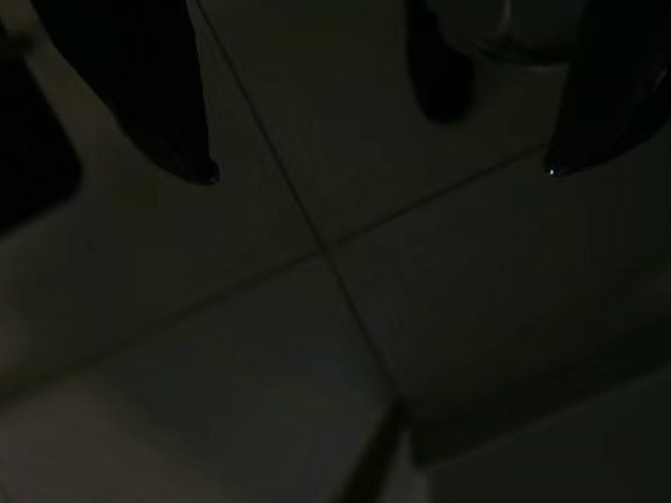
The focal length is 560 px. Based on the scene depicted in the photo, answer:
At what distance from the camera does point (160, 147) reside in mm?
90

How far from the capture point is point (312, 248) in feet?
2.294

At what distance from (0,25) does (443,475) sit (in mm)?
740

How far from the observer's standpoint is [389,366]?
730 millimetres

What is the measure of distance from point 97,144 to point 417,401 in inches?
20.70

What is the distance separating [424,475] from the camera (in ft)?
2.120

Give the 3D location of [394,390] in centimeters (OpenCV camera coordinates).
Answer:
(7.8, 18.4, 73.7)

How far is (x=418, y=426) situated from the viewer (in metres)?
0.738

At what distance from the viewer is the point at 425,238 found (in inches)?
27.11

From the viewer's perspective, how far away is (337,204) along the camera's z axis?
0.684 meters

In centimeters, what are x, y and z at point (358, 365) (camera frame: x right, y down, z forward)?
(3.0, 14.9, 73.2)

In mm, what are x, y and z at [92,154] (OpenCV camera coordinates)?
(-304, -122, 692)

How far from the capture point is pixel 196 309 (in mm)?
738

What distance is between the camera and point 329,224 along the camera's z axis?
691 mm

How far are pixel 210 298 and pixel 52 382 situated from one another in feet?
0.934
